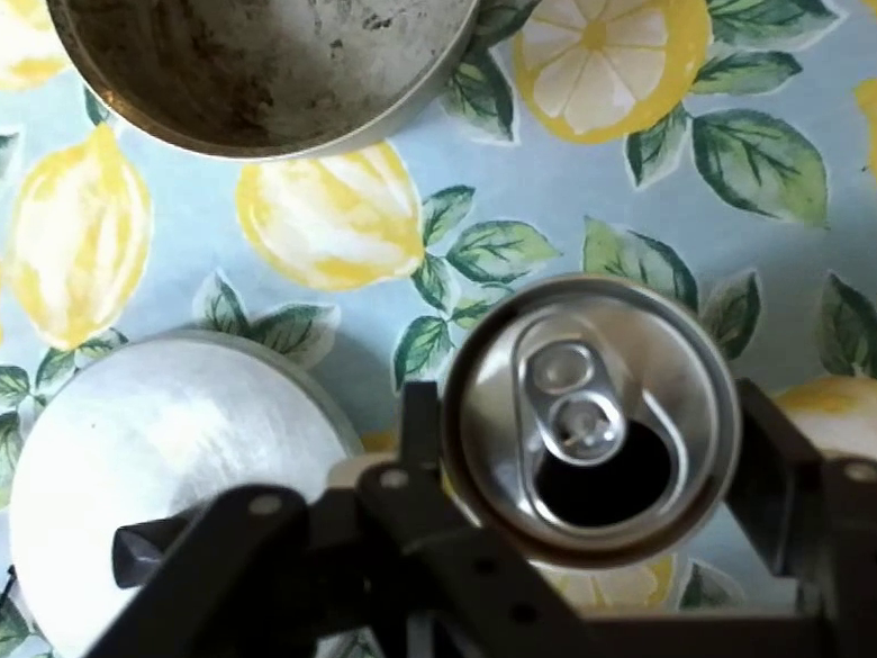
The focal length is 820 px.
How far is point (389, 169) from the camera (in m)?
0.323
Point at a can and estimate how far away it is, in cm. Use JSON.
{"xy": [588, 396], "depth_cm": 14.4}
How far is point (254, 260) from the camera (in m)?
0.333
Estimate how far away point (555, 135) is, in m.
0.313
